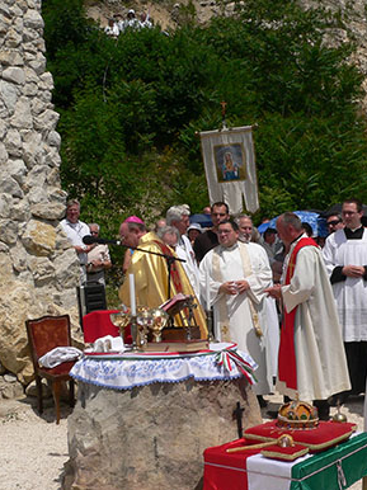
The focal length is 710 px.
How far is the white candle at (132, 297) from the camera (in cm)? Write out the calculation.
Opposite edges: (131, 273), (133, 316)
Physical size ≈ 29.4 cm
Size in pixels = √((133 - 131)² + (316 - 273)²) = 43 px
Distance from the camera = focal length · physical size / size in pixels = 710 · 29.4 / 43 = 485.4 cm
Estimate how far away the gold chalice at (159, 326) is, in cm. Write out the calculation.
Opposite edges: (160, 308), (154, 342)
Physical size ≈ 23.3 cm
Size in pixels = √((160 - 154)² + (342 - 308)²) = 35 px
Distance from the camera = focal length · physical size / size in pixels = 710 · 23.3 / 35 = 472.7 cm
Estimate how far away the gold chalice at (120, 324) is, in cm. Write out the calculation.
Opposite edges: (110, 314), (125, 340)
Physical size ≈ 21.3 cm
Size in pixels = √((125 - 110)² + (340 - 314)²) = 30 px
Distance from the camera = focal length · physical size / size in pixels = 710 · 21.3 / 30 = 504.1 cm
